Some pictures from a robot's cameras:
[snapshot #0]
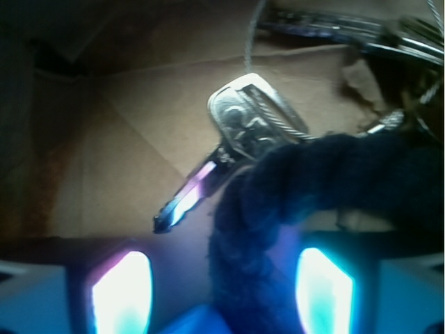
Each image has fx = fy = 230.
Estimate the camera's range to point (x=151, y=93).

6.7 cm.

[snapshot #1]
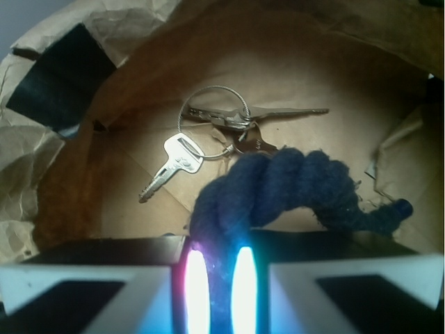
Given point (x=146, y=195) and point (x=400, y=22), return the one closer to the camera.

Point (x=400, y=22).

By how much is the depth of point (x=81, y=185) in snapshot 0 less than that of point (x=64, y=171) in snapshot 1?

6.1 cm.

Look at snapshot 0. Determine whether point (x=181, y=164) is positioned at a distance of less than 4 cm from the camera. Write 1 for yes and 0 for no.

0

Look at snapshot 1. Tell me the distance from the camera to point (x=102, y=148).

16.7 cm.

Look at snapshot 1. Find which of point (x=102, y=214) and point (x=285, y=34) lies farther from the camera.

Point (x=102, y=214).

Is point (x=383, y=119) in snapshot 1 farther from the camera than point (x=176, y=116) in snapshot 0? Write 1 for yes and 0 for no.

1

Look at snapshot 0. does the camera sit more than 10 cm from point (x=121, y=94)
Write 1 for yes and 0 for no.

0

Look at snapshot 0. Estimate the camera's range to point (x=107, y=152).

7.0 cm.

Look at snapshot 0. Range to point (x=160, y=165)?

6.5 cm.

